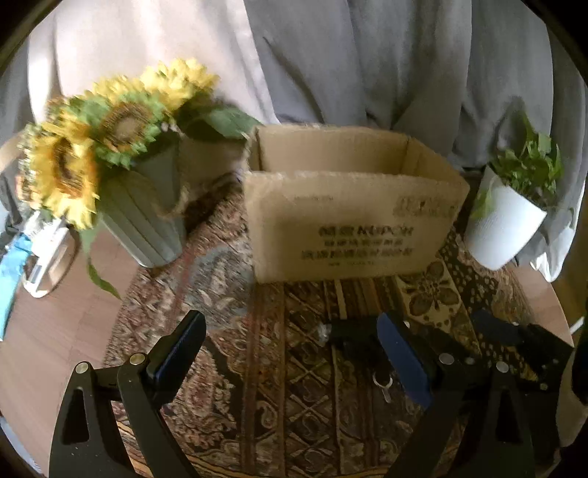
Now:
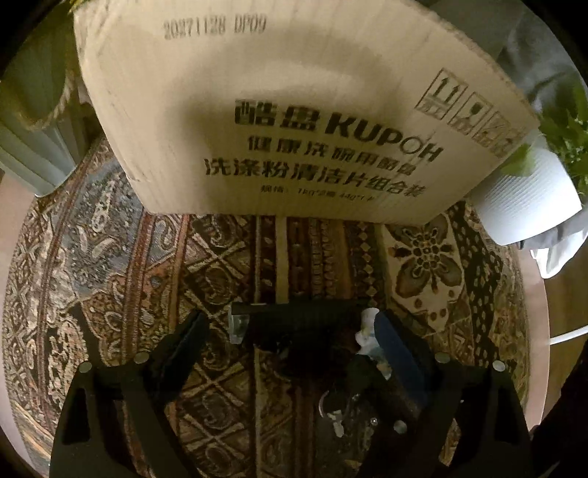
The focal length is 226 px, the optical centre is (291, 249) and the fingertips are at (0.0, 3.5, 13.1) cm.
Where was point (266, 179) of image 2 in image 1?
[331, 259]
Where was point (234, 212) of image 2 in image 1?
[311, 279]
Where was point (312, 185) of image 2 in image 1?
[353, 259]
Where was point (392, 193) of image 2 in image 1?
[395, 256]
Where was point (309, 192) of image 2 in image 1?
[352, 263]
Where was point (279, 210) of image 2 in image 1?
[336, 276]
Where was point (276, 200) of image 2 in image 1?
[336, 270]
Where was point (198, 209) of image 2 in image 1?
[291, 278]
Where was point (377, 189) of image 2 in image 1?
[386, 255]
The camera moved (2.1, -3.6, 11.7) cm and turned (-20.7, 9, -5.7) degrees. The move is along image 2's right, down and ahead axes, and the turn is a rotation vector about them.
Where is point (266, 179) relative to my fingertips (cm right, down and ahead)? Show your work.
Match in image 1: (331, 259)
Lens distortion: small
With the camera's turn undone = (331, 259) rotated by (20.7, -9, 5.7) degrees = (299, 178)
Parallax in x = 299 - 266 = 33 px
Pixels from centre = 299 - 291 = 8 px
Depth = (focal length * move right - pixels from centre * move ahead) / parallax = (226 * 2.1 - 8 * 11.7) / 33 = (474.6 - 93.6) / 33 = 381 / 33 = 11.5 cm
Right of the camera = (x - centre x) * depth / focal length = (266 - 291) * 11.5 / 226 = -1.3 cm
Down from the camera = (y - centre y) * depth / focal length = (179 - 249) * 11.5 / 226 = -3.6 cm
Offset = (right, down, depth) - fingertips = (-1.3, -3.6, 11.5) - (0.0, 3.5, 13.1) = (-1.3, -7.1, -1.6) cm
Between the fingers? no
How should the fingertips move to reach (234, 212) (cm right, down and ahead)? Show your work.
Match in image 1: (311, 279)
Lens distortion: small
With the camera's turn undone = (311, 279) rotated by (20.7, -9, 5.7) degrees = (276, 196)
Parallax in x = 276 - 234 = 42 px
Pixels from centre = 276 - 291 = -15 px
Depth = (focal length * move right - pixels from centre * move ahead) / parallax = (226 * 2.1 - (-15) * 11.7) / 42 = (474.6 - (-175.5)) / 42 = 650.1 / 42 = 15.5 cm
Right of the camera = (x - centre x) * depth / focal length = (234 - 291) * 15.5 / 226 = -3.9 cm
Down from the camera = (y - centre y) * depth / focal length = (212 - 249) * 15.5 / 226 = -2.5 cm
Offset = (right, down, depth) - fingertips = (-3.9, -2.5, 15.5) - (0.0, 3.5, 13.1) = (-3.9, -6.0, 2.4) cm
Between the fingers? no
